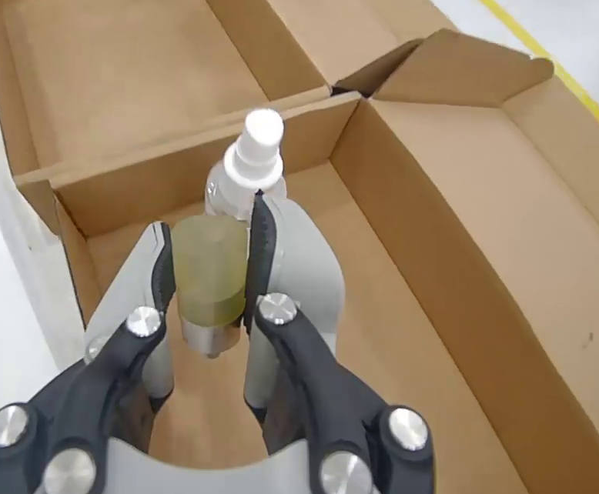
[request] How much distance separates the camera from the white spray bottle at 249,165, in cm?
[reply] I'd estimate 15.1 cm.
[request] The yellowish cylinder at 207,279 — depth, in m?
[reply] 0.109 m, roughly.
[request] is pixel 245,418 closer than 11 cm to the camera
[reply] nope
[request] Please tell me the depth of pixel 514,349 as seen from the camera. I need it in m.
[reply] Its depth is about 0.238 m.
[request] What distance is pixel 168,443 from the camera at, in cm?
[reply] 20.6 cm from the camera.
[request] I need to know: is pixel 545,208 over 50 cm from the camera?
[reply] nope
